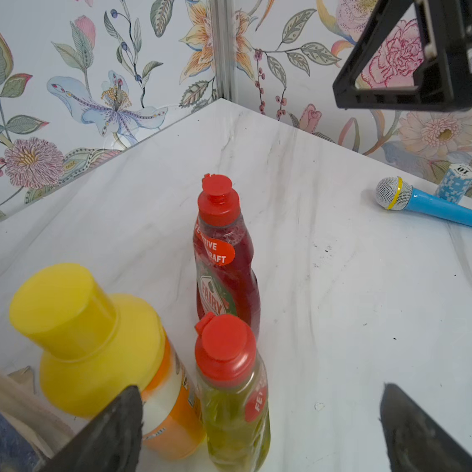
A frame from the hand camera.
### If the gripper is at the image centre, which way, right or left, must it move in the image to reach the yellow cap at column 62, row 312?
Left

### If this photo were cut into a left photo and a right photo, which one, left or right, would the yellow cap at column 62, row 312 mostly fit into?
Left

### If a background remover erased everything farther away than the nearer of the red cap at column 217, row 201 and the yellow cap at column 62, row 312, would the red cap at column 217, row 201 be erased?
Yes

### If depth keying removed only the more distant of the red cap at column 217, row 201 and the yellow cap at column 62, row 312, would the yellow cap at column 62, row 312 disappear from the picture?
No

